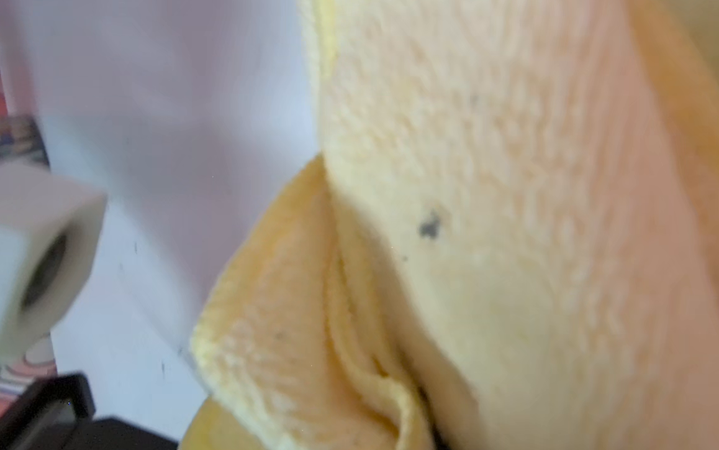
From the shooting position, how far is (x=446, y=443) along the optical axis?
0.073 meters

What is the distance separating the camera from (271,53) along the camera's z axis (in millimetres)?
122

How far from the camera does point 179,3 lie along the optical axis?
0.157 metres

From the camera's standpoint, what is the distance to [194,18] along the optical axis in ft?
0.495

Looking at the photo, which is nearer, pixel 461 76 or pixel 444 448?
pixel 461 76

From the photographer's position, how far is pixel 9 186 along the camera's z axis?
0.104 metres

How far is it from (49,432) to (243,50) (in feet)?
0.408

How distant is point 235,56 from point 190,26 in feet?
0.098

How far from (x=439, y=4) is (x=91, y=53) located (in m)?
0.237

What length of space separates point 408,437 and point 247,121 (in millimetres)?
101

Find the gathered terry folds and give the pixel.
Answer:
(498, 161)

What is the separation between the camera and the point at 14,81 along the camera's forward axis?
1.248ft

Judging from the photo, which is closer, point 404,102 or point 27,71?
point 404,102

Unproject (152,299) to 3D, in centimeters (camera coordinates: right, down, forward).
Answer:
(-10.3, 3.5, 24.0)

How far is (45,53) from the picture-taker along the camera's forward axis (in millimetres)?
297

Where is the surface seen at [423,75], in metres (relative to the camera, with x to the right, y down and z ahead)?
(0.009, -0.019, 0.056)

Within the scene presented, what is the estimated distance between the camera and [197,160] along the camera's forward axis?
170 mm
